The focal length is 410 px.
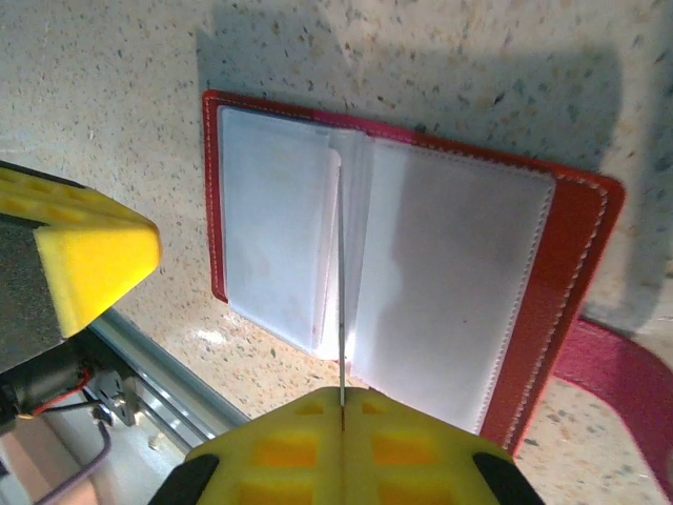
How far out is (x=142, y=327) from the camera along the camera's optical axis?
0.31 m

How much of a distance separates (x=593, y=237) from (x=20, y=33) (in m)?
0.36

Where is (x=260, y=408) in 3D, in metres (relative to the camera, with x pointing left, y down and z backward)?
(0.045, 0.089, -0.240)

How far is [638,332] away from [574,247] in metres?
0.03

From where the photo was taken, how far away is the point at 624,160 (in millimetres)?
99

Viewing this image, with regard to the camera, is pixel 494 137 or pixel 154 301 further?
pixel 154 301

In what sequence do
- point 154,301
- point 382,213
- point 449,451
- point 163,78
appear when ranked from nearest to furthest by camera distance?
point 449,451 < point 382,213 < point 163,78 < point 154,301

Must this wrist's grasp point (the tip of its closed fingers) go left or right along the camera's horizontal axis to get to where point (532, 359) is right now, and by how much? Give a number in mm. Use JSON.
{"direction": "right", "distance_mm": 55}

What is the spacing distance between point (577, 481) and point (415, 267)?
88 mm

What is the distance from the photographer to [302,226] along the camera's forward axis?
155mm

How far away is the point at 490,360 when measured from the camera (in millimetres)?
127

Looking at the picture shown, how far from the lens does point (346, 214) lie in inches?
5.74

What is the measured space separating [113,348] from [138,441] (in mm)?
104

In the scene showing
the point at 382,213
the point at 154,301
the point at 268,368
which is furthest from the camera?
the point at 154,301

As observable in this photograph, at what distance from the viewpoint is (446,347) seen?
13.6cm

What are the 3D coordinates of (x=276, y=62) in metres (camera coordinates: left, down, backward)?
(0.023, -0.073, -0.154)

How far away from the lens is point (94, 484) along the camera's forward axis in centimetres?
57.0

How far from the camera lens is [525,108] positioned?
109 millimetres

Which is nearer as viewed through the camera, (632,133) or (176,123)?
(632,133)

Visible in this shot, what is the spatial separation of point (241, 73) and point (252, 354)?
142mm

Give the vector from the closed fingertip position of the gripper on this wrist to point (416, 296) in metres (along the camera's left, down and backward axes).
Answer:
(-0.025, -0.022, -0.044)

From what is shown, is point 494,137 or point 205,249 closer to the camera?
point 494,137

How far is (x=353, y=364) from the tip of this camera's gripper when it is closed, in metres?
0.07

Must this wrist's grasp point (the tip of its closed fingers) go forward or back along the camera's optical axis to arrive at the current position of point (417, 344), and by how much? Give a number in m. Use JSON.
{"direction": "forward", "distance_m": 0.049}

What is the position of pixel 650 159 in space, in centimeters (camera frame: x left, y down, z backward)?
(-7.4, -2.3, -9.6)

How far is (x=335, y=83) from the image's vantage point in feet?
0.46
